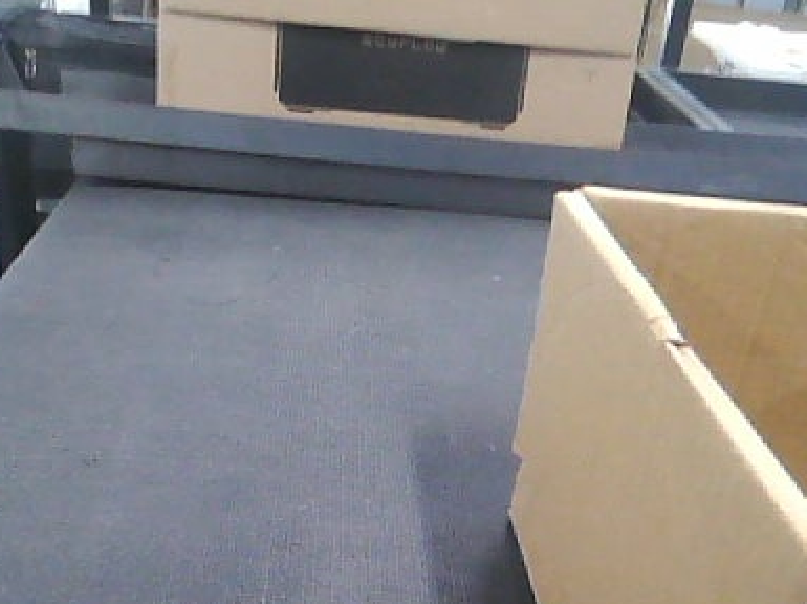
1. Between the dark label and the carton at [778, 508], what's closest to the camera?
the carton
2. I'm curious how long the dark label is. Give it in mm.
242 mm
